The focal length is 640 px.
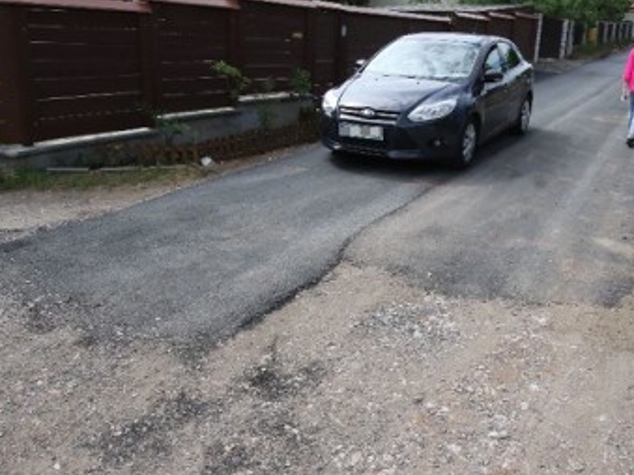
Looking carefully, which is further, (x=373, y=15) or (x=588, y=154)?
(x=373, y=15)

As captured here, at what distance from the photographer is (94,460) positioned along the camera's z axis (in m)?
2.96

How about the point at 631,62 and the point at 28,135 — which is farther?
the point at 631,62

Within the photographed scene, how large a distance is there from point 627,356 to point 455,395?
1210 millimetres

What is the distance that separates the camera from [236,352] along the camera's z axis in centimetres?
385

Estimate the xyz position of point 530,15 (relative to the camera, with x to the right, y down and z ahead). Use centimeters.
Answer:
(867, -899, 2523)

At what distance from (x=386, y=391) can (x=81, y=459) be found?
151cm

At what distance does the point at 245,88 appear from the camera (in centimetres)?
1012

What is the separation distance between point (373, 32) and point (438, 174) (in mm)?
6005

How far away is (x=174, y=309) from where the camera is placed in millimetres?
4391

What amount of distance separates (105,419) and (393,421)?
4.65 feet

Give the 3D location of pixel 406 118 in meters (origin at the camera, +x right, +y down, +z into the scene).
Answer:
(1.12, -1.46, 7.79)

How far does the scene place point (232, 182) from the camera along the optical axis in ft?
25.5

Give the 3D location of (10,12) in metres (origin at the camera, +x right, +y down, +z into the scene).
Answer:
(-3.29, -2.44, 7.23)

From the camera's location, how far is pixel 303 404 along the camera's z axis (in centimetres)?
334

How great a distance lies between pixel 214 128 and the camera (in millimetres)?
9695

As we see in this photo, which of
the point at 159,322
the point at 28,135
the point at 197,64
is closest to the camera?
the point at 159,322

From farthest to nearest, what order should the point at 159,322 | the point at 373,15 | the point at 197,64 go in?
the point at 373,15 > the point at 197,64 > the point at 159,322

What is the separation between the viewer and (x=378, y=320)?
4.23 meters

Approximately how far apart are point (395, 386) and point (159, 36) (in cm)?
686

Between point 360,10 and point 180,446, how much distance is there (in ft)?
36.0

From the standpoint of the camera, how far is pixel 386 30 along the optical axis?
531 inches

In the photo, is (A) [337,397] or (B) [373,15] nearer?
(A) [337,397]
